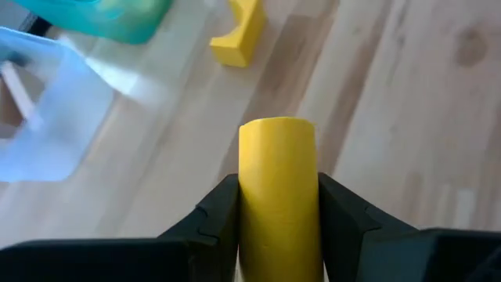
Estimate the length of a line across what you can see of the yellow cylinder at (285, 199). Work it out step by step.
Real span ≈ 2.7 cm
Opposite edges: (241, 200), (318, 199)
Apparent span = sqrt((318 - 241)^2 + (200 - 199)^2) = 77 px
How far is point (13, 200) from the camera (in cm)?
25.8
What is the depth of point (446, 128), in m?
0.178
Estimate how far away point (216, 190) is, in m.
0.087
